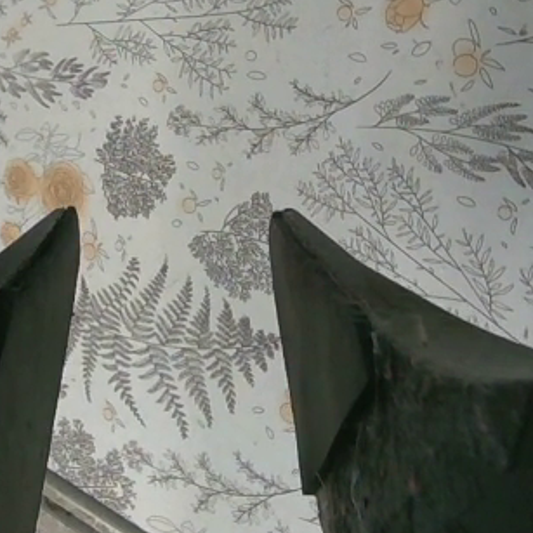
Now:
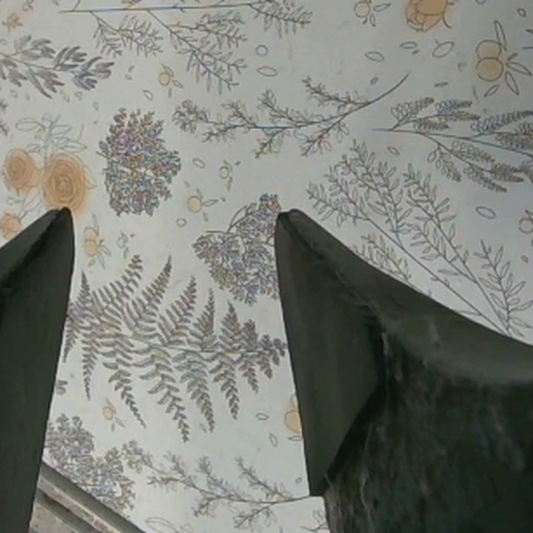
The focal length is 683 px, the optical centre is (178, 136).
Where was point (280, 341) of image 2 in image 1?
[274, 335]
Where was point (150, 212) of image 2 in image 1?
[146, 215]
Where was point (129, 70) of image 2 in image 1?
[124, 78]
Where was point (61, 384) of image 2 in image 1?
[63, 386]
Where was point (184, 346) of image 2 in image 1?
[182, 344]
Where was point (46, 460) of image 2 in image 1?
[49, 463]
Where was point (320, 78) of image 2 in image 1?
[306, 80]
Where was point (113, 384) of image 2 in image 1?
[113, 385]
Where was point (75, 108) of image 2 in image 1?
[73, 117]
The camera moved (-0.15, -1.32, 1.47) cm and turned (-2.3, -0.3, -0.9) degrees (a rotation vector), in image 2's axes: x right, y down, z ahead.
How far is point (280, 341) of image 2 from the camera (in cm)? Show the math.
Match in image 1: (274, 335)
Lens distortion: small
Corrected for the turn = (274, 335) rotated by (2.3, 0.3, 0.9) degrees = (274, 307)
Shift in y = 307 − 341 = -34 px
Pixels from centre = 307 − 136 = 171 px
Depth = (focal length × move down − pixels from centre × move ahead) / shift = (683 × (-1.32) − 171 × 1.47) / (-34) = (-901.56 − 251.37) / (-34) = -1152.93 / (-34) = 33.9 cm
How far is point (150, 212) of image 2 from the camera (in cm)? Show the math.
Match in image 1: (146, 215)
Lens distortion: small
Corrected for the turn = (146, 215) rotated by (2.3, 0.3, 0.9) degrees = (149, 187)
Shift in y = 187 − 212 = -25 px
Pixels from centre = 187 − 136 = 51 px
Depth = (focal length × move down − pixels from centre × move ahead) / shift = (683 × (-1.32) − 51 × 1.47) / (-25) = (-901.56 − 74.97) / (-25) = -976.53 / (-25) = 39.1 cm
